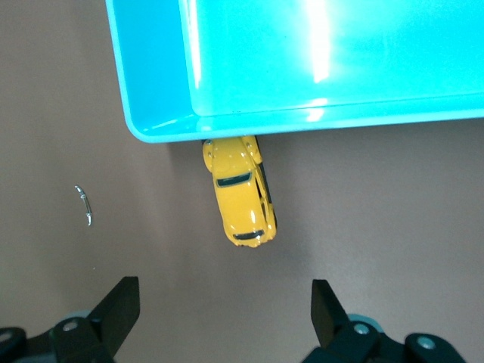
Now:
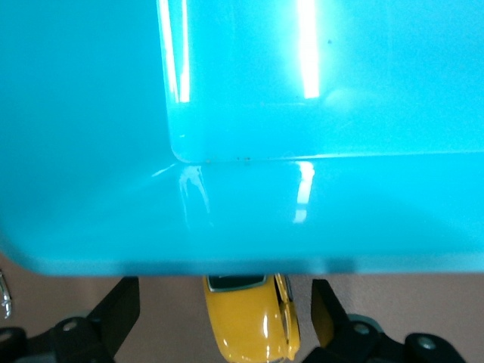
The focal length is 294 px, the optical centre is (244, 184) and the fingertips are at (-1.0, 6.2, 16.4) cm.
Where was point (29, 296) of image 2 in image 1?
[102, 209]
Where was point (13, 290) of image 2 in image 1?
[92, 206]
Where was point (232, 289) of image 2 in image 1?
[230, 185]
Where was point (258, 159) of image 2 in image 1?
[245, 112]
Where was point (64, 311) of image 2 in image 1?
[123, 212]
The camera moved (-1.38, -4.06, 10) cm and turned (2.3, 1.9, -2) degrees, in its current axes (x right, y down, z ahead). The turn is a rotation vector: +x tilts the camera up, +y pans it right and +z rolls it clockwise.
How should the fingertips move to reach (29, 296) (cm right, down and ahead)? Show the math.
In image 1: (102, 209)
Lens distortion: small
With the camera's turn undone = (102, 209) rotated by (-2.3, -1.9, 2) degrees = (88, 216)
Disparity in y = 216 − 296 = -80 px
Pixels from centre = 216 − 184 = 32 px
Depth = (focal length × move down − pixels from centre × move ahead) ÷ disparity = (294 × (-4.06) − 32 × 10) ÷ (-80) = (-1193.64 − 320) ÷ (-80) = -1513.64 ÷ (-80) = 18.9 cm
Right of the camera ≈ -14.0 cm
Down from the camera ≈ 7.2 cm
Offset = (right, down, depth) − fingertips = (-14.0, 7.2, 18.9) − (-1.0, 6.2, 16.4) = (-13.0, 1.0, 2.5) cm
Between the fingers? no
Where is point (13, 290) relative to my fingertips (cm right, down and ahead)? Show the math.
In image 1: (92, 206)
Lens distortion: small
With the camera's turn undone = (92, 206) rotated by (-2.3, -1.9, 2) degrees = (78, 213)
Disparity in y = 213 − 290 = -77 px
Pixels from centre = 213 − 184 = 29 px
Depth = (focal length × move down − pixels from centre × move ahead) ÷ disparity = (294 × (-4.06) − 29 × 10) ÷ (-77) = (-1193.64 − 290) ÷ (-77) = -1483.64 ÷ (-77) = 19.3 cm
Right of the camera ≈ -15.4 cm
Down from the camera ≈ 6.9 cm
Offset = (right, down, depth) − fingertips = (-15.4, 6.9, 19.3) − (-1.0, 6.2, 16.4) = (-14.4, 0.7, 2.9) cm
Between the fingers? no
